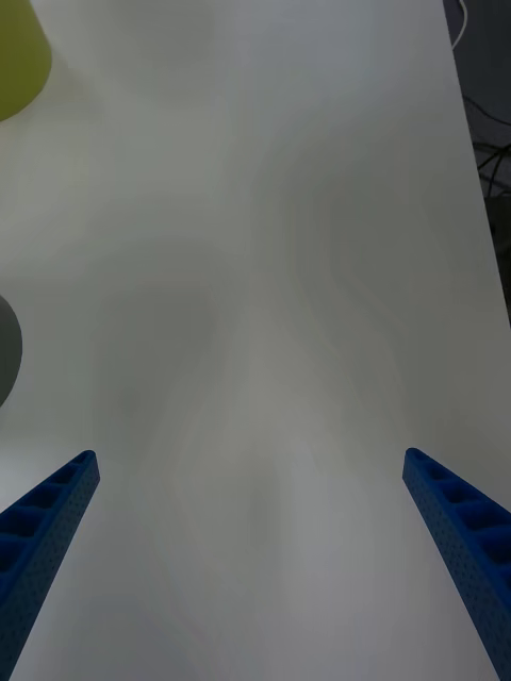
Taking the surface at (424, 487) as the reference, the surface at (101, 623) is farther away by 18.8 cm.
Comparing the surface at (199, 581) with the surface at (130, 95), the nearer to the camera is the surface at (199, 581).
The depth at the surface at (347, 442) is 33.7 cm.
The surface at (324, 148) has a depth from the camera of 40.2 cm.
The vector from the surface at (101, 623) to the surface at (424, 487) has a length of 30.6 cm.
